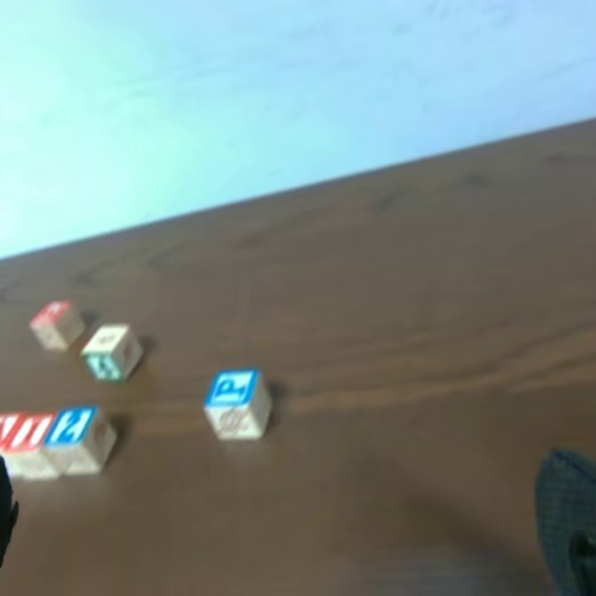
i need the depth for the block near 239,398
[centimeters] 32.2 cm
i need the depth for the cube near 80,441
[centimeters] 33.4 cm
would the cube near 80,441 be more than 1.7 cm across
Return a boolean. true
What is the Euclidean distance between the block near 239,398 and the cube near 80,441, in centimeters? 10.5 cm
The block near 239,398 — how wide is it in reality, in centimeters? 4.1 cm
